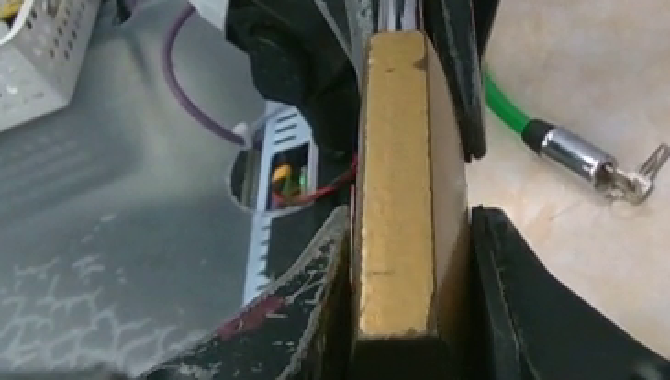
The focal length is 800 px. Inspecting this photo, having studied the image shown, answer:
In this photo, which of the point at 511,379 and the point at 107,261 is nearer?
the point at 511,379

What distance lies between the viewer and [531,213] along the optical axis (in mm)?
430

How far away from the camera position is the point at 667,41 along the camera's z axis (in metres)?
0.455

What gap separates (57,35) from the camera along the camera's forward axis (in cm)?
71.6

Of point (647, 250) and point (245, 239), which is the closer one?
point (647, 250)

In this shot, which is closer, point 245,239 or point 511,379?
point 511,379

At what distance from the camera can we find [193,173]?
0.582 metres

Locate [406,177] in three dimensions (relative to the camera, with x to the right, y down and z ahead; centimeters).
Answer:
(1.0, -0.2, 10.5)

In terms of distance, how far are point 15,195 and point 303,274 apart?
608mm

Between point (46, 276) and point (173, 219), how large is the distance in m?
0.100

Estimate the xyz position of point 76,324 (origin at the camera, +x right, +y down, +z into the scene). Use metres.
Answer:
(-0.161, 0.083, 0.542)

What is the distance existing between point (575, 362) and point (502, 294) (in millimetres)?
25

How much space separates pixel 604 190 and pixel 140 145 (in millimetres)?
365

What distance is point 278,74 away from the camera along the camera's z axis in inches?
17.12

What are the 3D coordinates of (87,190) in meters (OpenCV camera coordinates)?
(-0.181, -0.002, 0.629)

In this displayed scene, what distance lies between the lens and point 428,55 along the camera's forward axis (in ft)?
0.404

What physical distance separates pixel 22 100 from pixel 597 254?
0.510 m

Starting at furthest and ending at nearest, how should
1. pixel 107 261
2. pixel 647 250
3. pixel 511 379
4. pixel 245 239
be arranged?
pixel 107 261
pixel 245 239
pixel 647 250
pixel 511 379

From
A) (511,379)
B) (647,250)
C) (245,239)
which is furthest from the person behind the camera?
(245,239)

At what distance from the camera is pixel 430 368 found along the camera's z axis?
9.3 cm

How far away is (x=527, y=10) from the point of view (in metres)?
0.530

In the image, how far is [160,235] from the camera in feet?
1.823

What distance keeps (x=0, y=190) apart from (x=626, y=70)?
1.637ft
